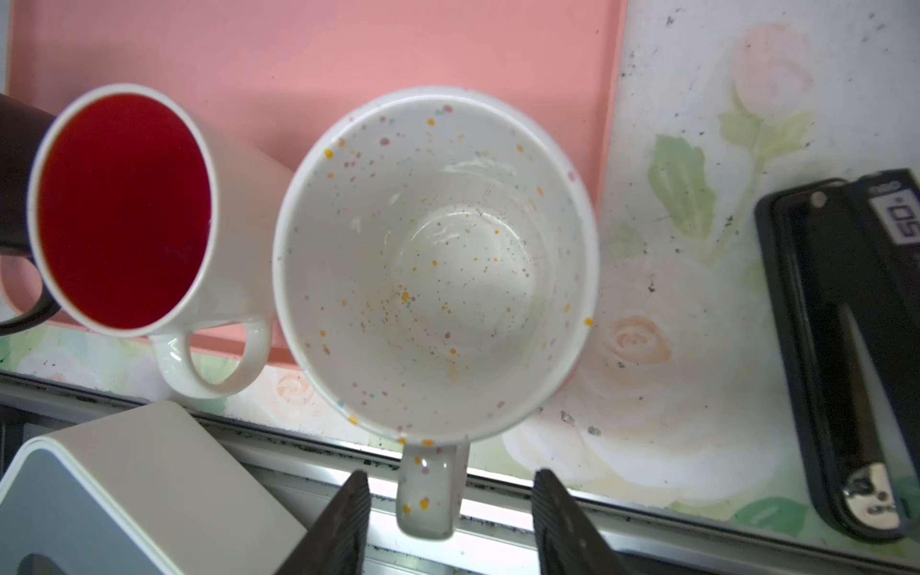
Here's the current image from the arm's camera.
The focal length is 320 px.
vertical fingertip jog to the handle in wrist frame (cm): 0.3 down
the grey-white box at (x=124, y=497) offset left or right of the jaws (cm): 15.2 left
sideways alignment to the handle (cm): 0.5 left
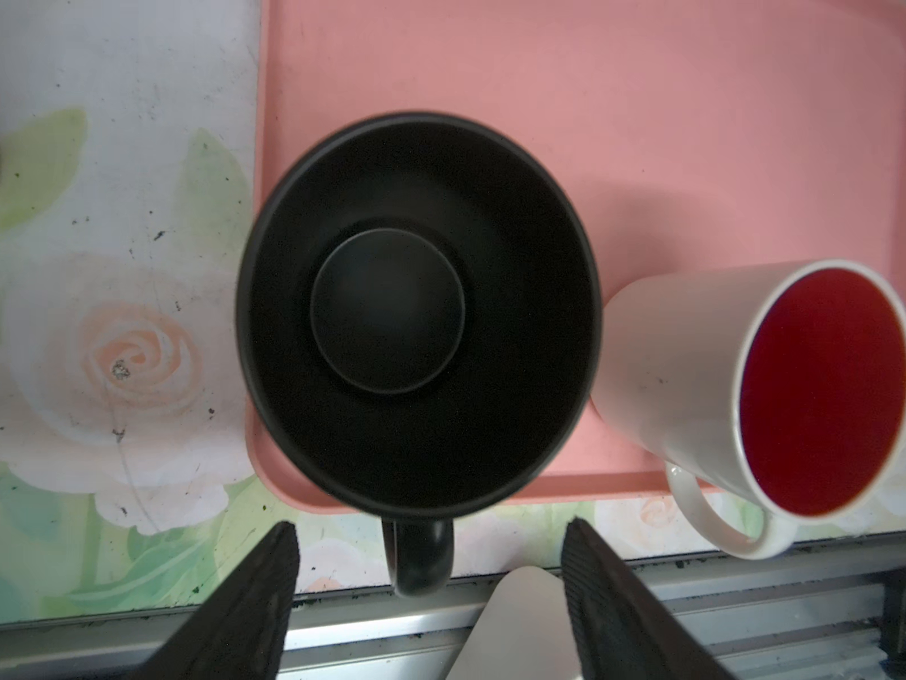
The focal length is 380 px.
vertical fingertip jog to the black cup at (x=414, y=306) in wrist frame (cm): 1.9 up
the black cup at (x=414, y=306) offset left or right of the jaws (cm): 0.6 left
